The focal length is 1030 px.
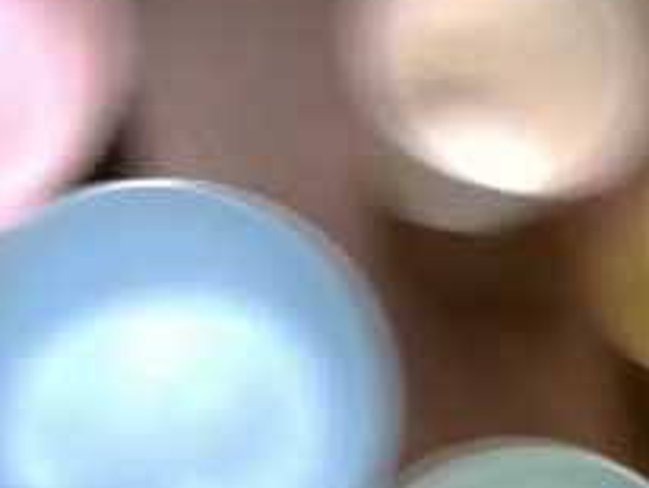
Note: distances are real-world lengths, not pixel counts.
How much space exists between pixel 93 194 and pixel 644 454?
19.0cm

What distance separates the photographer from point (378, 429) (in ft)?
1.014

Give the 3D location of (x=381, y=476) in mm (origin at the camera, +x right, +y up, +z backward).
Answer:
(18, -72, -317)

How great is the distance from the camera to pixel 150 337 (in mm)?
326

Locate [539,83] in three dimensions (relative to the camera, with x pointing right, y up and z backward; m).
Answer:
(0.065, 0.048, -0.308)

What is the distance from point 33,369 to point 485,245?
14.6 centimetres

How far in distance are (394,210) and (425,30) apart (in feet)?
0.214

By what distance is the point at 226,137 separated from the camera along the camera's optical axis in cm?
35.0

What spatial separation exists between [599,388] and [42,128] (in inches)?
7.75

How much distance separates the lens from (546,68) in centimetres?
30.5

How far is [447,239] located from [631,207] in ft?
0.221

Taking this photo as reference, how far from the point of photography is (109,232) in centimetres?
31.5

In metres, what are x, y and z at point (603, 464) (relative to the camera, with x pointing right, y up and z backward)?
(0.081, -0.064, -0.286)

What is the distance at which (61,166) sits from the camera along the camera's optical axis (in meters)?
0.341

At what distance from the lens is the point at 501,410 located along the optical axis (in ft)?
1.083

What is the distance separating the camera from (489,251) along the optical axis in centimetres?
34.4

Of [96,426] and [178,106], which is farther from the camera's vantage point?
[178,106]

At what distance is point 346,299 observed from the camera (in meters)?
0.297

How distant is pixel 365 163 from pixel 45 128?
3.95 inches
